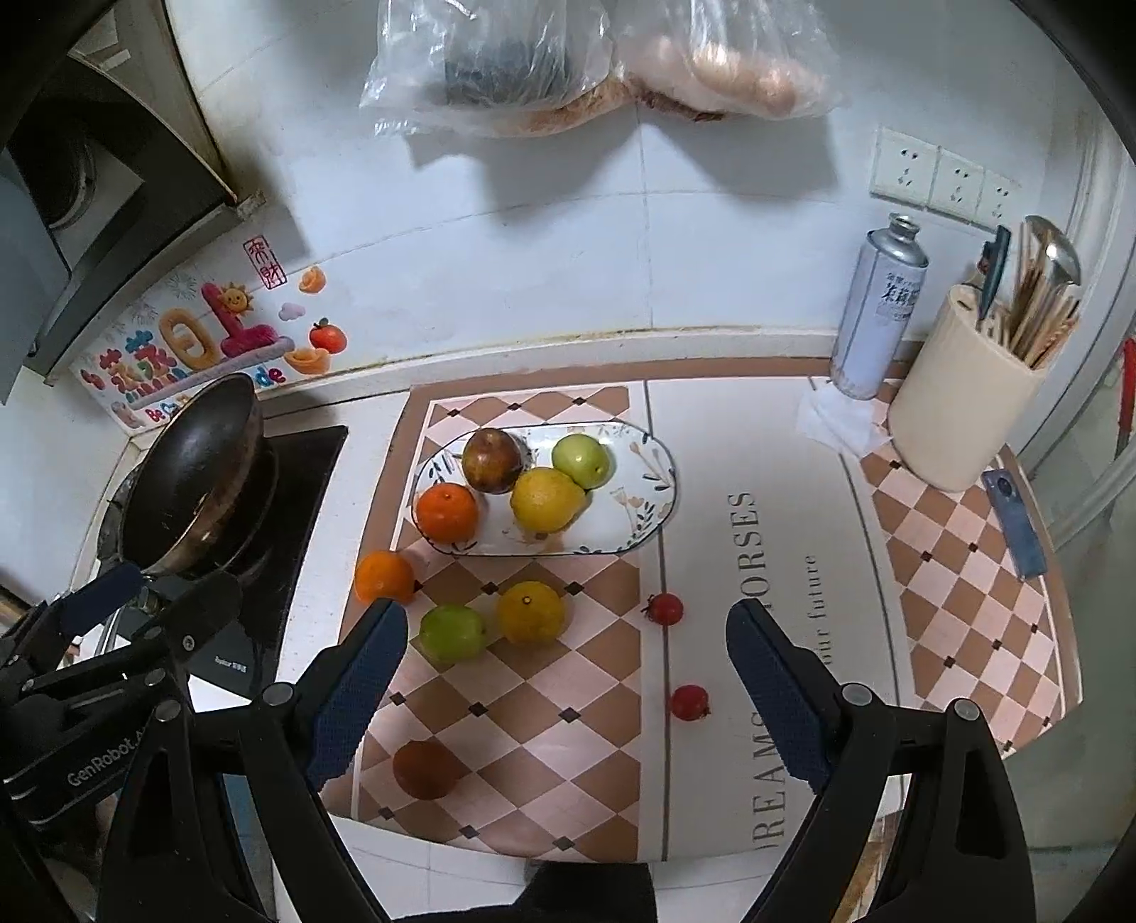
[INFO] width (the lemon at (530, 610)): 5.6cm
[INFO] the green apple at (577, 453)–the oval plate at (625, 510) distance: 7.5cm
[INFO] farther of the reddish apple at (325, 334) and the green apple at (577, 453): the reddish apple
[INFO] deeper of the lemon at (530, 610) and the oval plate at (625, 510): the oval plate
